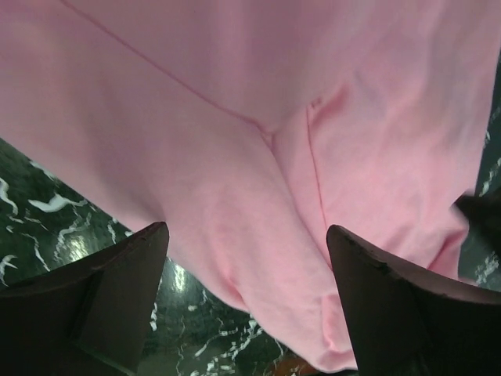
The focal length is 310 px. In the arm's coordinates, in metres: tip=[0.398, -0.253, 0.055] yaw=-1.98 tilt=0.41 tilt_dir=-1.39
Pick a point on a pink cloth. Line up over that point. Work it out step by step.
Pink cloth: pixel (253, 124)
Going straight down, the gripper lands at: (228, 190)
Error right in the picture ≈ 0.014 m
Error up in the picture ≈ 0.039 m
Picture right, in the arm's axes = (cos(yaw), sin(yaw)) = (cos(-1.98), sin(-1.98)) = (-0.398, -0.917)
Picture up, in the arm's axes = (-sin(yaw), cos(yaw)) = (0.917, -0.398)
Move = error right * picture right + error up * picture up = 0.014 * (-0.398, -0.917) + 0.039 * (0.917, -0.398) = (0.030, -0.028) m
New position = tip + move = (0.398, -0.253) + (0.030, -0.028) = (0.428, -0.281) m
Length of the move = sqrt(0.030^2 + (-0.028)^2) = 0.041 m
Lined up before moving (within 0.02 m)? 0.041 >= 0.02, so no
